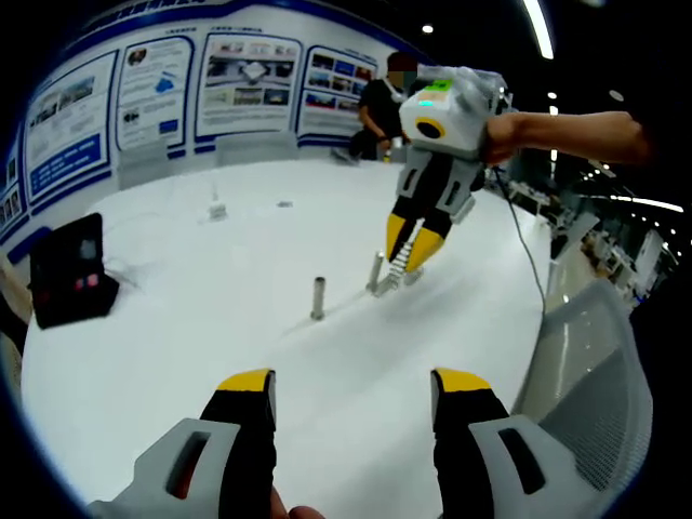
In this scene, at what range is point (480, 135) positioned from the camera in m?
0.154

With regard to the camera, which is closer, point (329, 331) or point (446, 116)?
point (446, 116)

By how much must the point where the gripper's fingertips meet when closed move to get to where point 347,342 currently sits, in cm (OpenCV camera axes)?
(-0.6, 2.7, 12.9)

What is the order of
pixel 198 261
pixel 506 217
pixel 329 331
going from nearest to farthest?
pixel 329 331, pixel 198 261, pixel 506 217

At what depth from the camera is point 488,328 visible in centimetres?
28.9

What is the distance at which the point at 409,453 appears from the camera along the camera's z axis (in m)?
0.145

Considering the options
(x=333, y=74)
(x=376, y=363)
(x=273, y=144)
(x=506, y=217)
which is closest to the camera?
(x=376, y=363)

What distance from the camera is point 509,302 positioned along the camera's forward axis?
1.146ft

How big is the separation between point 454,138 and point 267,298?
0.271 m

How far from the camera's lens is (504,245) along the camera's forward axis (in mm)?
579

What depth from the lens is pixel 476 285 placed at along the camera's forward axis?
1.230ft

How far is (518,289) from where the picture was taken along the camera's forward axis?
0.390 meters

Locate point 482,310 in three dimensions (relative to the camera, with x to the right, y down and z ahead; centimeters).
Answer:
(21.3, 7.4, 31.9)

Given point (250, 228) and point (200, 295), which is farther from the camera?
point (250, 228)

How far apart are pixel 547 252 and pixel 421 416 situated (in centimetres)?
86.2

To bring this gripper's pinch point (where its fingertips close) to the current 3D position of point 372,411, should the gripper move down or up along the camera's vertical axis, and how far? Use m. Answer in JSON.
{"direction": "down", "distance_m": 0.076}

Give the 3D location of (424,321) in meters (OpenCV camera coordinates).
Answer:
(0.099, 0.075, 0.287)

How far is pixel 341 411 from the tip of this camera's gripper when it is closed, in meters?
0.096

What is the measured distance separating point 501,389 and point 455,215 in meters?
0.213

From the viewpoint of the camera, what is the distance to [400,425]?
6.67 inches

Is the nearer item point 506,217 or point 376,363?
point 376,363

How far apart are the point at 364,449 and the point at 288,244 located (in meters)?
0.329

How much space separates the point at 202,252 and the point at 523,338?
544 mm

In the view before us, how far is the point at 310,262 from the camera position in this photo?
357mm

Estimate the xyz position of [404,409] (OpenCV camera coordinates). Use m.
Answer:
(0.053, 0.138, 0.184)

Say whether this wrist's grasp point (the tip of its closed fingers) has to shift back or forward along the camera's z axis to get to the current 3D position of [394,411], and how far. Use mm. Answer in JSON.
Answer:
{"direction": "forward", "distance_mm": 66}

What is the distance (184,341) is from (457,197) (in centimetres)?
31.7
